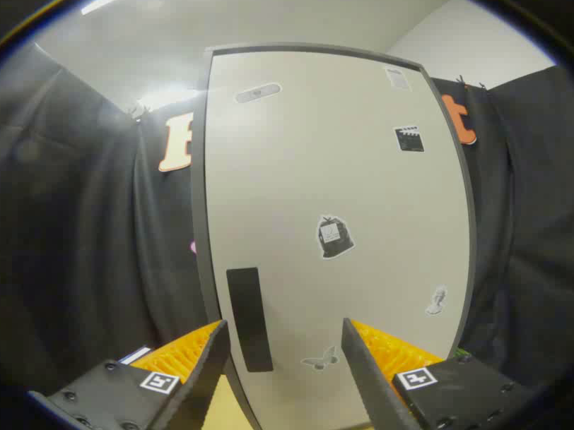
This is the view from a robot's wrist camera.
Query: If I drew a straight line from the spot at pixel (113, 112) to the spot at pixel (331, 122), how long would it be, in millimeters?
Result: 1014mm
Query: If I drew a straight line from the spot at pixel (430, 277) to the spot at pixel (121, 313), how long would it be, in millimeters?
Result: 966mm
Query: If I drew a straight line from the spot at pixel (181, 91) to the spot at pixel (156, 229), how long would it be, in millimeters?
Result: 735mm
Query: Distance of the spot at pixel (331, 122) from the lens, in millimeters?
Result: 234mm
